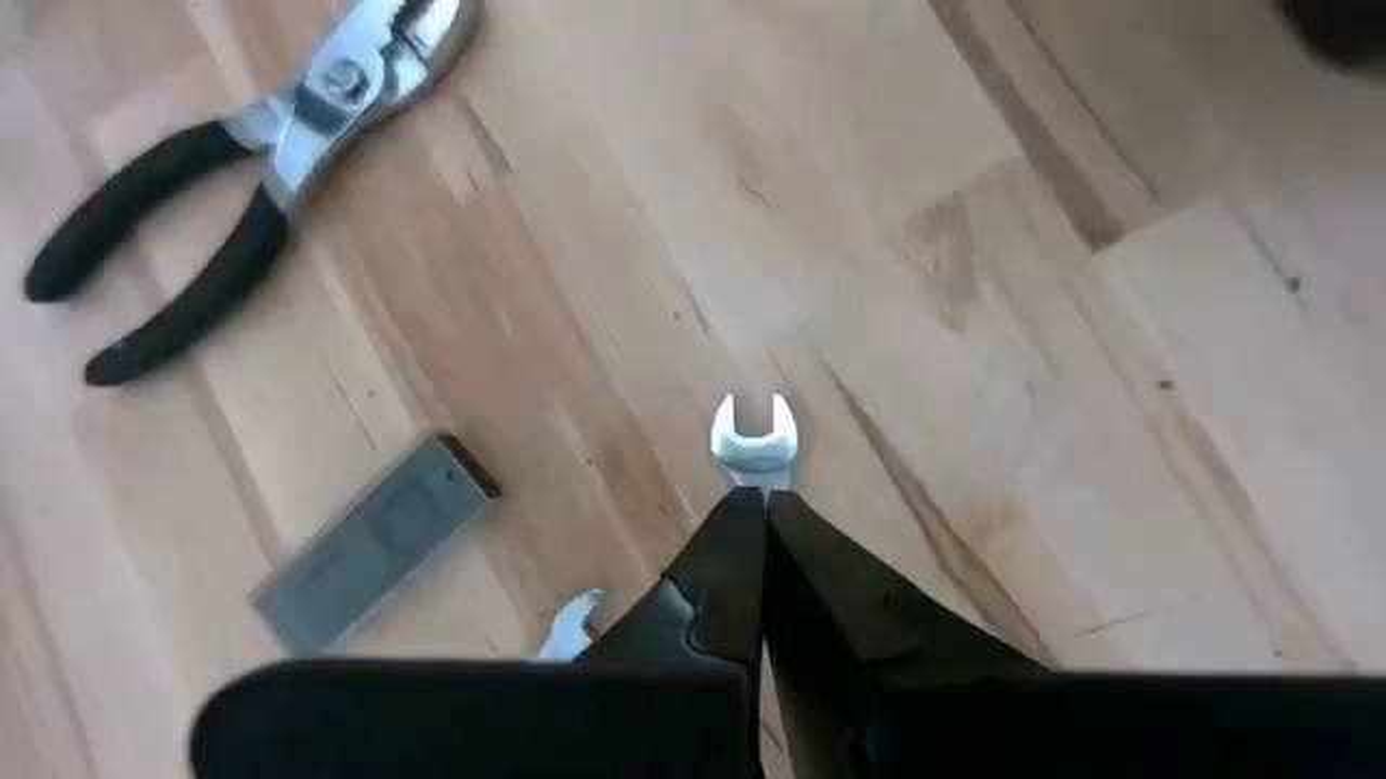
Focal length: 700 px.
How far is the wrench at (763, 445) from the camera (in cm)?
17.7
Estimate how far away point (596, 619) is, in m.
0.182
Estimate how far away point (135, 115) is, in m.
0.206
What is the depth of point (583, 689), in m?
0.034
